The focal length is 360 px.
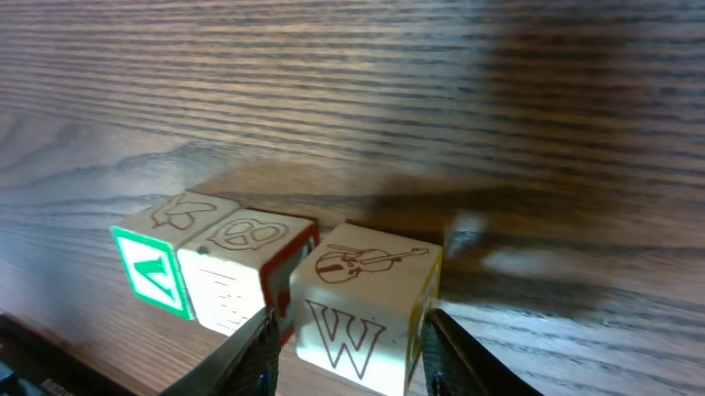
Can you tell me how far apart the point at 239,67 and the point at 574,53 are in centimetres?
8.5

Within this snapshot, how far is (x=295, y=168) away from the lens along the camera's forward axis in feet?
0.361

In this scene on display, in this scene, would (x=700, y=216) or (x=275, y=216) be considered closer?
(x=700, y=216)

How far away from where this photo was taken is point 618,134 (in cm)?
7.0

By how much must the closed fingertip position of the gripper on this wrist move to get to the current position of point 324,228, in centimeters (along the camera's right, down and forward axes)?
(-0.8, -2.5, 1.9)

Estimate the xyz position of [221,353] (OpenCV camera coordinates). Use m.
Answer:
(-0.024, 0.030, 0.068)

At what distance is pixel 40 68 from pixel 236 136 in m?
0.108

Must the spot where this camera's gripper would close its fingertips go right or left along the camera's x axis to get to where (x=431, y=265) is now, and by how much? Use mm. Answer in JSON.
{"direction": "right", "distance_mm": 21}

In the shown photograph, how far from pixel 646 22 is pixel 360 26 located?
55 mm

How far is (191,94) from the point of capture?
118 millimetres

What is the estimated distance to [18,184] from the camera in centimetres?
20.8

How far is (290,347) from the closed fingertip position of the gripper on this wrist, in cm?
6.5

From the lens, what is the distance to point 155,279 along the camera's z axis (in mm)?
115

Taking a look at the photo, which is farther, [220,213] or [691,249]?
[220,213]

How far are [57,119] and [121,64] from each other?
62mm

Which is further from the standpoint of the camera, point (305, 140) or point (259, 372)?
point (305, 140)

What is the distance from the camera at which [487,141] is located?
82 millimetres

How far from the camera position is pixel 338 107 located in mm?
96

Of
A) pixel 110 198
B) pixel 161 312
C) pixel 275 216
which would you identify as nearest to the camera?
pixel 275 216

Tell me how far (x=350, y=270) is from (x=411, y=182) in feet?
0.091

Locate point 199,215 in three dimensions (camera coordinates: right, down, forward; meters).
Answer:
(-0.050, 0.006, 0.119)

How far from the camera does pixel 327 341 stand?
8.8cm

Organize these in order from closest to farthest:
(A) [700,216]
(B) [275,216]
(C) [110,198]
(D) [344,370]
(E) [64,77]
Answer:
(A) [700,216] → (D) [344,370] → (B) [275,216] → (E) [64,77] → (C) [110,198]

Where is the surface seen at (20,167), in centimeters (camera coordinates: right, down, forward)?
(-18.4, -1.6, 19.8)

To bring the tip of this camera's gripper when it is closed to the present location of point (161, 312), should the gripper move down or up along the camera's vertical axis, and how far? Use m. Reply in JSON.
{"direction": "down", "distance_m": 0.027}

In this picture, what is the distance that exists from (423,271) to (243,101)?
0.072m

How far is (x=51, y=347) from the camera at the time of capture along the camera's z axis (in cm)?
30.5
